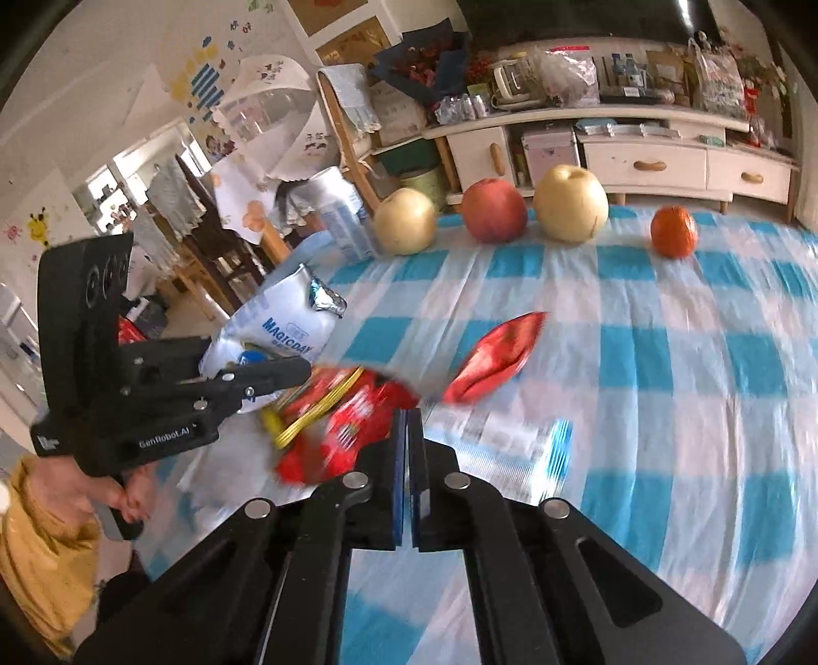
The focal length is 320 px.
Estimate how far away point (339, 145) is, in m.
1.133
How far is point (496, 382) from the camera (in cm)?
20.0
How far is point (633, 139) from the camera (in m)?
0.771
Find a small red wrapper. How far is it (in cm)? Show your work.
Position in the image: (496, 358)
Endpoints: (479, 340), (511, 377)
Size in the image = √((511 - 479)² + (377 - 340)²) = 49 px
Real size ≈ 3.3 cm
Depth = focal length · real size / size in the image = 320 · 3.3 / 49 = 21.6 cm
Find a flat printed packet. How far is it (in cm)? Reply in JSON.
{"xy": [506, 435], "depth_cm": 15.7}
